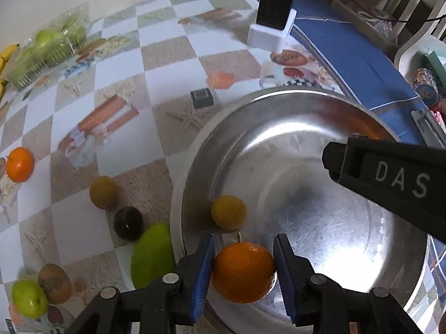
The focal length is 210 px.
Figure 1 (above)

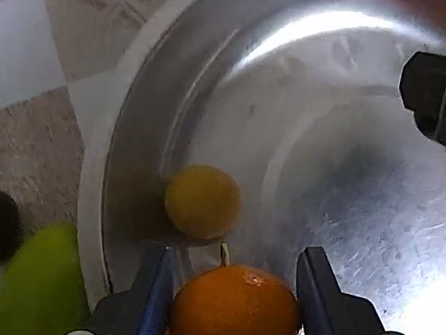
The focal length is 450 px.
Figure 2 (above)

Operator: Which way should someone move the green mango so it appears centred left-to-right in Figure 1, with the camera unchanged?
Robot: right
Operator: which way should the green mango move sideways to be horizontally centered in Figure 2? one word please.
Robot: right
